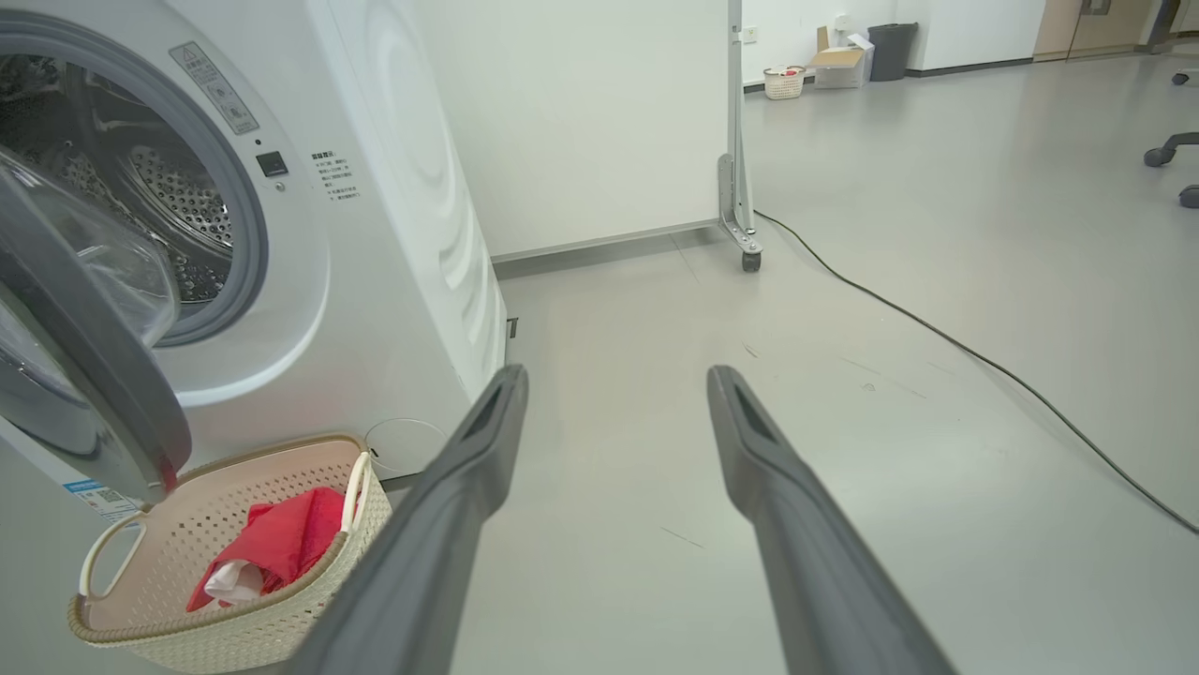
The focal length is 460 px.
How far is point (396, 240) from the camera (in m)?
0.465
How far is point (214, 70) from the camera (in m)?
0.372
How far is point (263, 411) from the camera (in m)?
0.549
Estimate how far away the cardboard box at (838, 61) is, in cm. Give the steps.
Actual span ~ 34.6 cm
Endpoints: (815, 56), (870, 68)
Span in the image = sqrt((870 - 815)**2 + (68 - 56)**2) = 56 px
Distance from the camera = focal length * actual span / span in the image = 460 * 34.6 / 56 = 284.2 cm
